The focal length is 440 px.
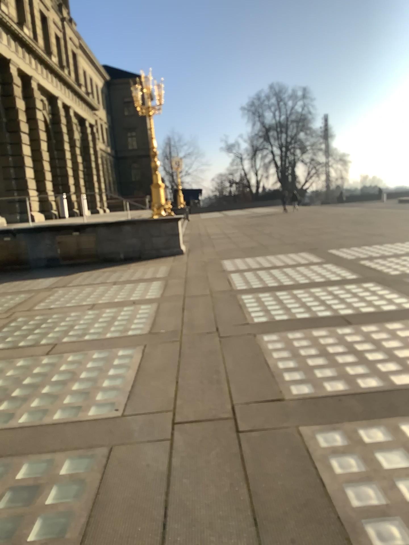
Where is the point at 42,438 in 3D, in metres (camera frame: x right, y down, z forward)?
(-1.10, 1.18, 3.05)

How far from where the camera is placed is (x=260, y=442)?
2785 millimetres

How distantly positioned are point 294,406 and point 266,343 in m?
1.42

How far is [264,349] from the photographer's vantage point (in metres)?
4.45

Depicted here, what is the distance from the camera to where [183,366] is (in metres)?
4.23

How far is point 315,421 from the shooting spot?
2.99 meters

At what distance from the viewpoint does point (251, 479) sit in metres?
2.45

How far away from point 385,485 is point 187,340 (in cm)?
289

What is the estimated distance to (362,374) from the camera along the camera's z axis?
3627 millimetres

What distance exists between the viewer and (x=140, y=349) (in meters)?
4.82

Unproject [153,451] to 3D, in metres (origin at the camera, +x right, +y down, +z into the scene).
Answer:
(-0.32, 1.16, 2.80)

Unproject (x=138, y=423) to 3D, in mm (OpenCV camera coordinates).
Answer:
(-465, 1122, 3176)

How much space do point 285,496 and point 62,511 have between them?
1169 millimetres

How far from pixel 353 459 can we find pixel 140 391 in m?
1.84

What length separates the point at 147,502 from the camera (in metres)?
2.34

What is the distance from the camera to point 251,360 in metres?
4.22
